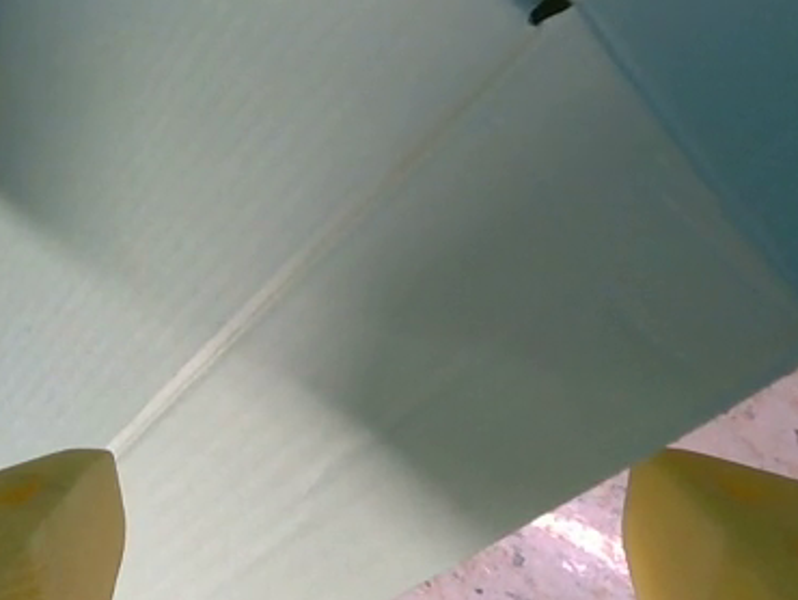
How far must the jaws travel forward to reach the level of the paper box at (x=313, y=147)?
3.3 cm

What lateral offset separates the paper box at (x=313, y=147) from the gripper's fingertips?
left: 0.7 cm

Looking at the wrist feed, should the fingers be moved up or down to point at the paper box at (x=313, y=147)?
up

